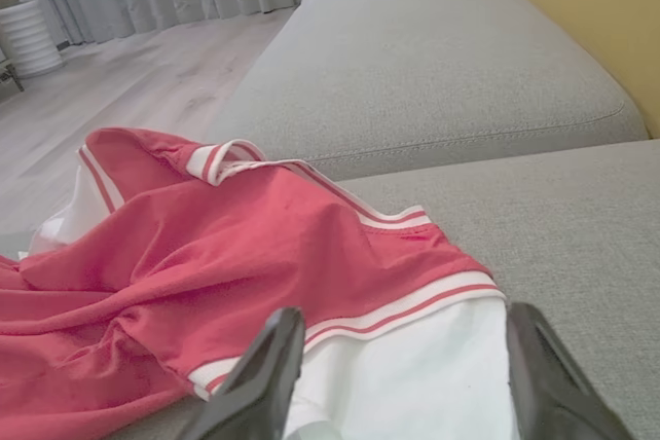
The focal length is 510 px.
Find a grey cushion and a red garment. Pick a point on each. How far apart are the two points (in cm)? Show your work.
Grey cushion: pixel (417, 73), depth: about 64.3 cm
Red garment: pixel (1, 356), depth: about 23.7 cm
Offset across the image: about 36.8 cm
Depth offset = 64.3 - 23.7 = 40.6 cm
Straight-line distance = sqrt(offset across the image^2 + depth offset^2) = sqrt(36.8^2 + 40.6^2) = 54.8 cm
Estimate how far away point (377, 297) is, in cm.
26.0
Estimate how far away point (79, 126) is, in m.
1.95
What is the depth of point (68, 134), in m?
1.88
